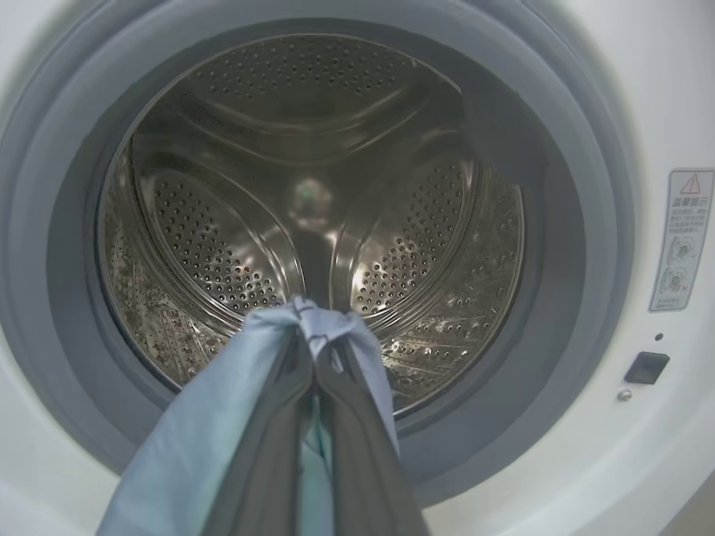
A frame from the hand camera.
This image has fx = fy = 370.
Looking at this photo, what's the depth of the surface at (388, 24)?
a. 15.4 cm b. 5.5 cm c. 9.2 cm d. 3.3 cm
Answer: a
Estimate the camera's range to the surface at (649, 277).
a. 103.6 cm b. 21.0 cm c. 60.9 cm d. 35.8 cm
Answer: b
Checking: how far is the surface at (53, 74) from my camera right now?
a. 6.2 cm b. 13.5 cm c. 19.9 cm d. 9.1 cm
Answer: b
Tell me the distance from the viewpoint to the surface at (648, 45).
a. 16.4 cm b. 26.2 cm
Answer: a
